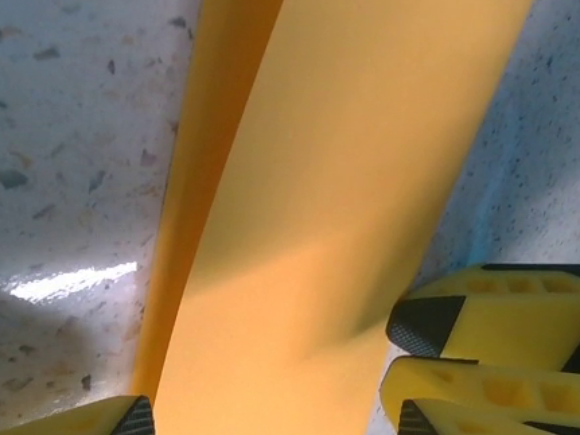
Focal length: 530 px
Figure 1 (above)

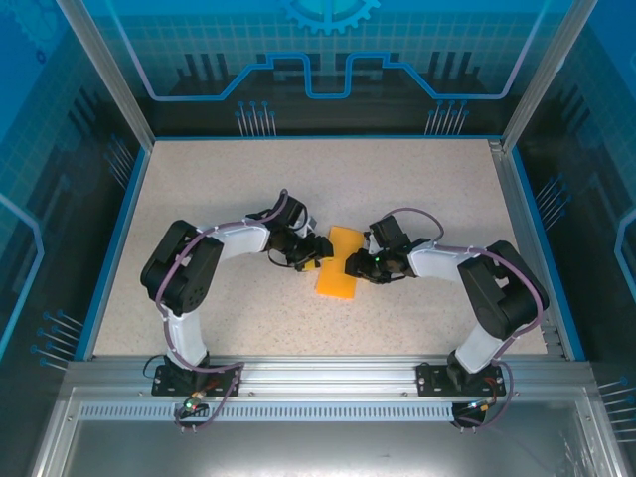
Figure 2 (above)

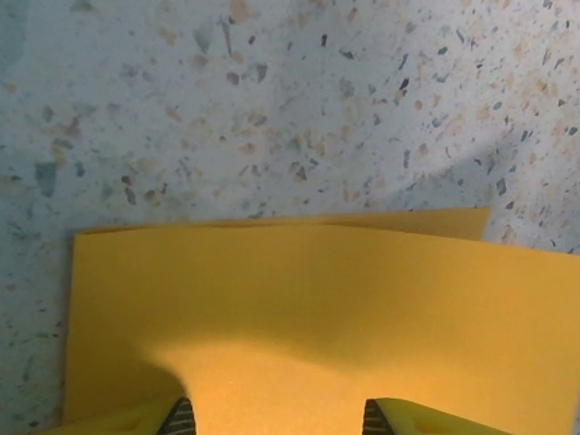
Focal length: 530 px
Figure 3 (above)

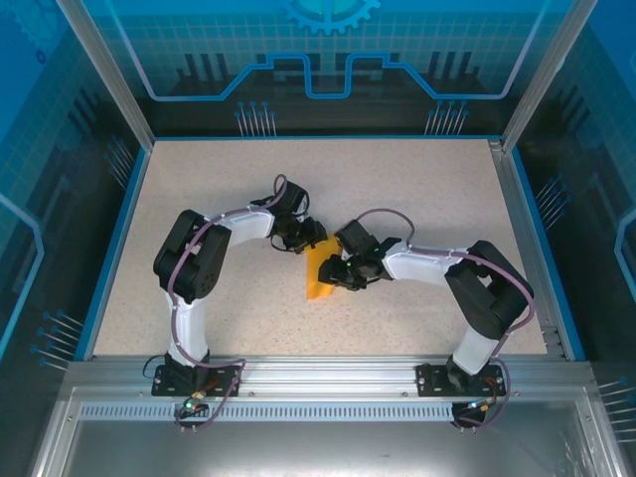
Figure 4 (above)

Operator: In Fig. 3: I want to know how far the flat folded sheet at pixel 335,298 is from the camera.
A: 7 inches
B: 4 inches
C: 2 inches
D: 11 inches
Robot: B: 4 inches
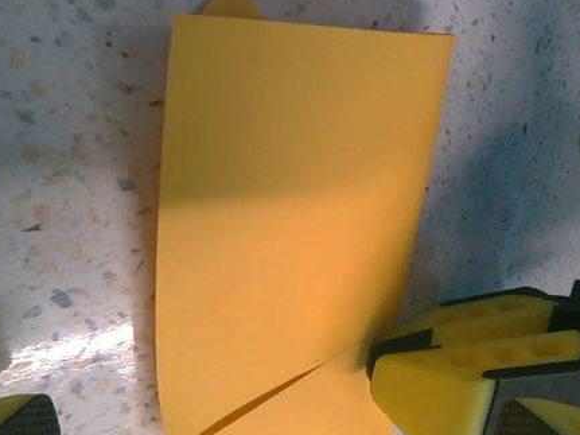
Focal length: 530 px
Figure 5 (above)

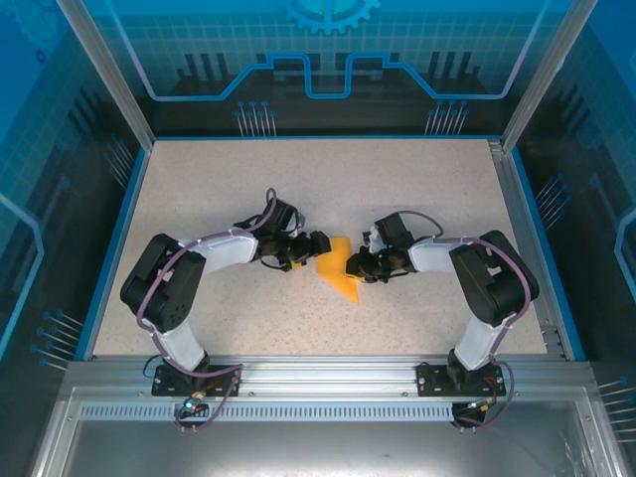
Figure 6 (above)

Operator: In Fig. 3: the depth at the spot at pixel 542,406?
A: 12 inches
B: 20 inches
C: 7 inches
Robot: C: 7 inches
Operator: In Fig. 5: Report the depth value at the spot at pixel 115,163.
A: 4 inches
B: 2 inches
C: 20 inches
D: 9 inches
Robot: A: 4 inches
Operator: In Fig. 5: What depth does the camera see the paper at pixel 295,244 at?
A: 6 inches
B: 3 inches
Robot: A: 6 inches
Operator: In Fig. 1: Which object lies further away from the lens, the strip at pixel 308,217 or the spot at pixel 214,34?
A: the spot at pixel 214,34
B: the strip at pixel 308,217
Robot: B: the strip at pixel 308,217
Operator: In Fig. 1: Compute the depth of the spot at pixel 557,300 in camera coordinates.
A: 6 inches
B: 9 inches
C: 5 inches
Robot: A: 6 inches
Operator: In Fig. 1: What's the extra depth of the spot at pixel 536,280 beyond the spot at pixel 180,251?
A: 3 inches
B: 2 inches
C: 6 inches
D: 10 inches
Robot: A: 3 inches
